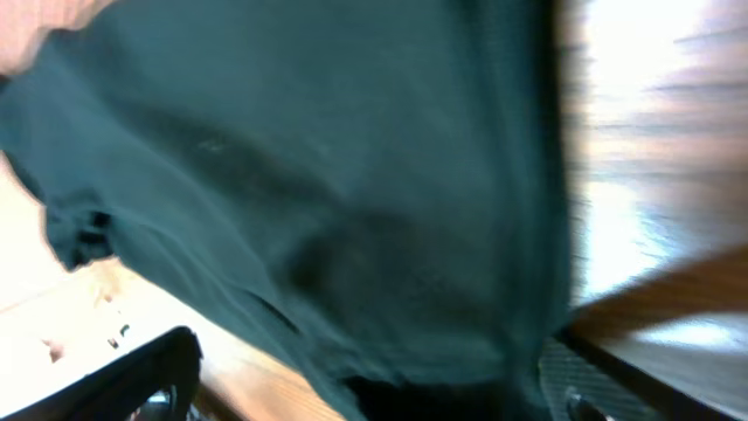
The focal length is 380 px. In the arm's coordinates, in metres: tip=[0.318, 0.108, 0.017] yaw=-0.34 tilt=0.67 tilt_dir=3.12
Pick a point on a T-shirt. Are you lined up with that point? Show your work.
T-shirt: pixel (297, 150)
Spot straight below the gripper: (421, 288)
Gap right in the image ~ -0.046 m
Gap up in the image ~ 0.030 m
Image right, in the arm's axes = (cos(yaw), sin(yaw)) = (cos(-0.34), sin(-0.34)) = (0.943, -0.333)
Image up, in the arm's axes = (-sin(yaw), cos(yaw)) = (0.333, 0.943)
Move = gap right * image right + gap up * image up = -0.046 * (0.943, -0.333) + 0.030 * (0.333, 0.943) = (-0.033, 0.044) m
Goal = tip + move = (0.318, 0.108) + (-0.033, 0.044) = (0.285, 0.152) m
Distance to move = sqrt((-0.033)**2 + 0.044**2) = 0.055 m
Lined up (within 0.02 m)? 0.055 >= 0.02, so no
